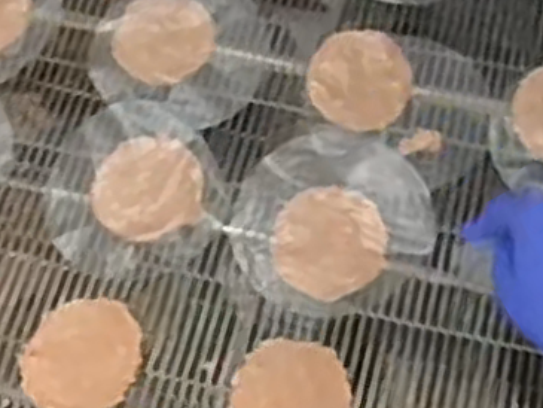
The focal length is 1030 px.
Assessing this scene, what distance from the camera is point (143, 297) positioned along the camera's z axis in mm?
638

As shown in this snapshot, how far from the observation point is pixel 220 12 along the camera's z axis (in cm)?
72.4

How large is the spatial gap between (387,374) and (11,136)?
0.970 ft

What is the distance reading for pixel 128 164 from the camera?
2.209 feet

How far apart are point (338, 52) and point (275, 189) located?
0.370ft

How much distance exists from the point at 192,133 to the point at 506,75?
220mm

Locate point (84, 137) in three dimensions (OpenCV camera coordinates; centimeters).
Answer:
(-12.4, -4.4, 68.9)

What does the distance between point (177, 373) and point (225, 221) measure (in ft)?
0.33

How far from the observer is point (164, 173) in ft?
2.19

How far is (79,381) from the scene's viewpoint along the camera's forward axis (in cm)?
61.3

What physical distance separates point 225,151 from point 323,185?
7.0 cm

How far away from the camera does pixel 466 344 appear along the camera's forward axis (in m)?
0.61

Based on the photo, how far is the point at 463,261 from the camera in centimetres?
63.2

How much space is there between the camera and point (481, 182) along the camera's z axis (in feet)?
2.16

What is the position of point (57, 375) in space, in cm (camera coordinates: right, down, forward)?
(-12.5, 10.1, 61.3)

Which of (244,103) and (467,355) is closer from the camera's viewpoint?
(467,355)

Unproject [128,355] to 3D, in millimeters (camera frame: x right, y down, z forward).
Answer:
(-85, 90, 620)

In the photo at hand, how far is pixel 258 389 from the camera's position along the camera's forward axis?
0.60m

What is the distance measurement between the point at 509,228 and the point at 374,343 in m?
0.13
